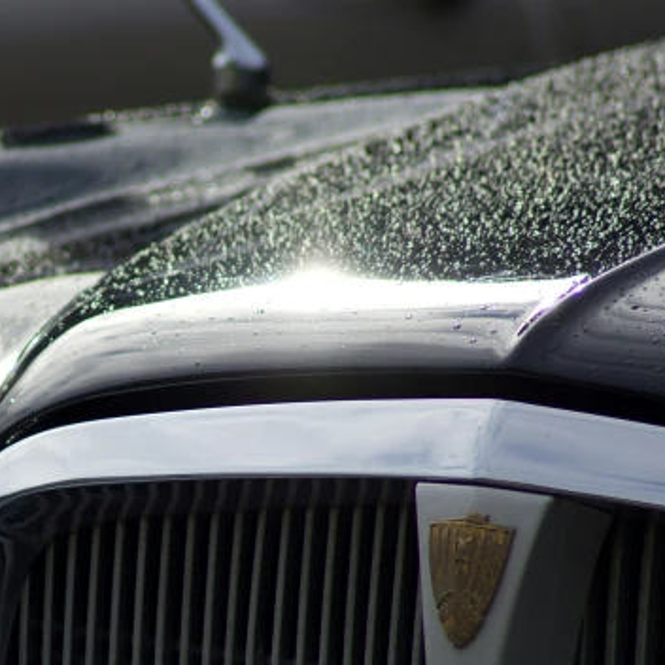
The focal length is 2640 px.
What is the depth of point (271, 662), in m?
1.117
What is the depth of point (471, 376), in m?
1.056
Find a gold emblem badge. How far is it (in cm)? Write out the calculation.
Pixel: (467, 573)
Endpoints: (456, 647), (475, 514)
Apparent size = √((475 - 456)² + (647 - 514)²) = 134 px
Physical size ≈ 5.2 cm
Depth = focal length · physical size / apparent size = 2640 · 5.2 / 134 = 102.4 cm
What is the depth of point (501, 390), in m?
1.048
